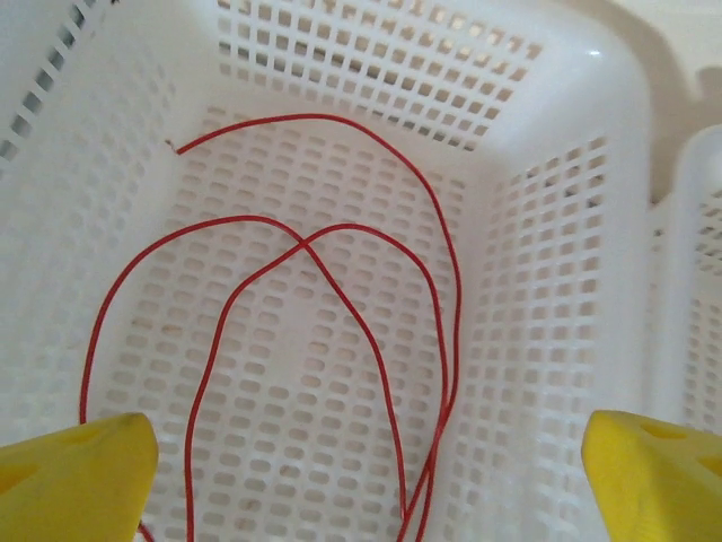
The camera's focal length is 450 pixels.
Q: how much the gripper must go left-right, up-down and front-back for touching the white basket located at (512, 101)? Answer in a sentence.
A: That's 3.2 inches right, 2.0 inches up and 7.6 inches forward.
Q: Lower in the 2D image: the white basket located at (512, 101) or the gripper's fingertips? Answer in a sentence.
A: In the 2D image, the gripper's fingertips appear lower than the white basket located at (512, 101).
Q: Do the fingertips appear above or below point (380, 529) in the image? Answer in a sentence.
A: In the image, the fingertips are above point (380, 529).
